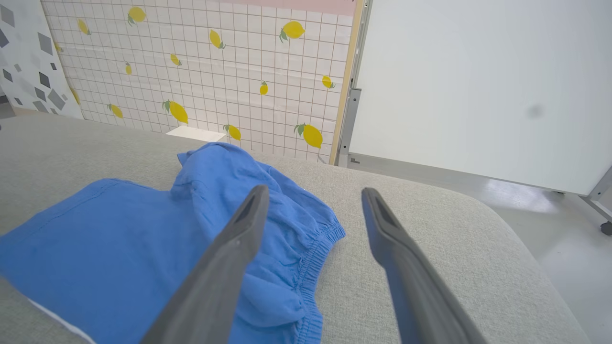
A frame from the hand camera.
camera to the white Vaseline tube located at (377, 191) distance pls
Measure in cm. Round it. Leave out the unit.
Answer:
No white Vaseline tube in this image.
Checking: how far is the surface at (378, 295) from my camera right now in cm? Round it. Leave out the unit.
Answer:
23
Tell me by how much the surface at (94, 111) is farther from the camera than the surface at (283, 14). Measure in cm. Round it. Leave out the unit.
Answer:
37
